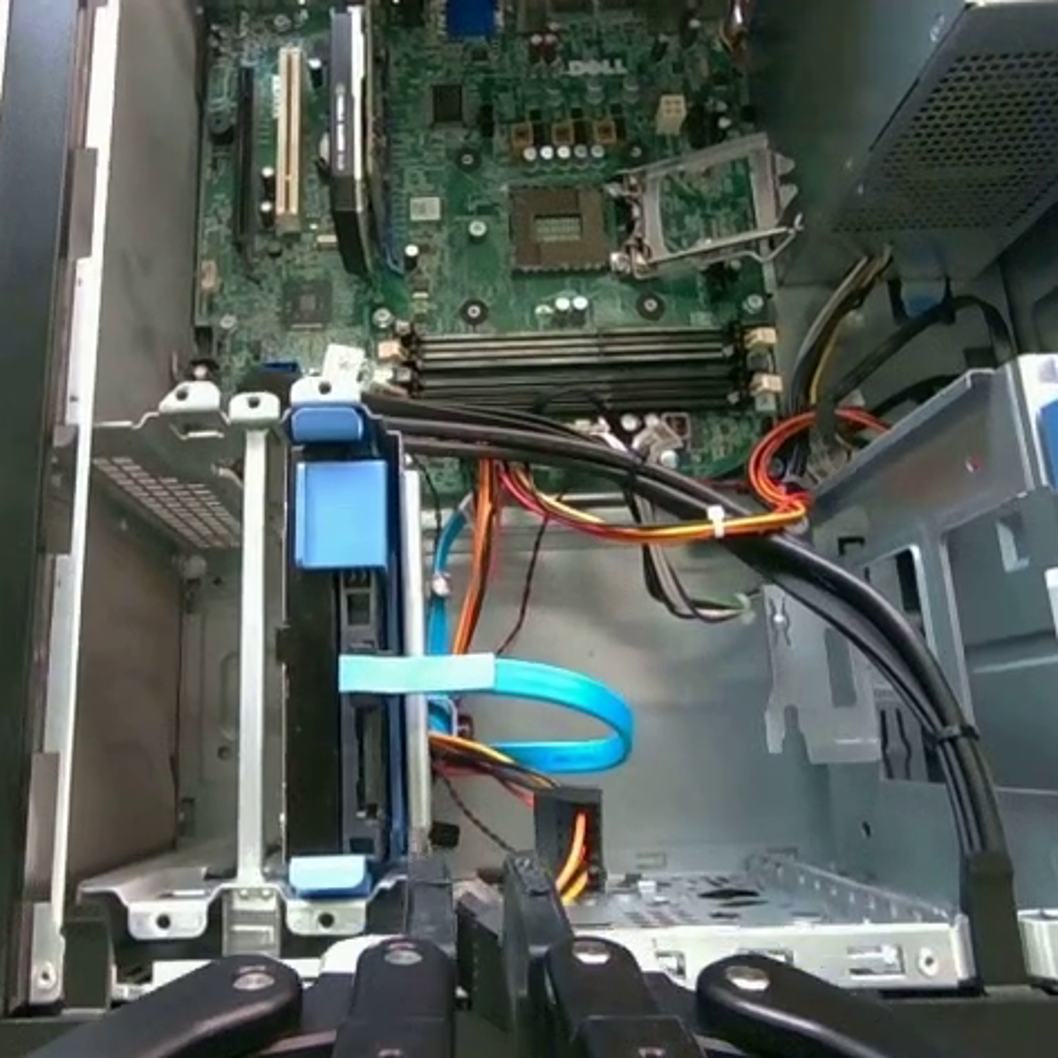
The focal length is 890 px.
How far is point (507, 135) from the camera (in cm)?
39.8
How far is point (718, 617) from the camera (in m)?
0.323
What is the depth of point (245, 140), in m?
0.393
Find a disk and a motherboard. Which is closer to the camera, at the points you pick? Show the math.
Disk: at (332, 698), depth ≈ 20.9 cm
Motherboard: at (583, 202), depth ≈ 38.6 cm
Depths: 20.9 < 38.6
Answer: disk
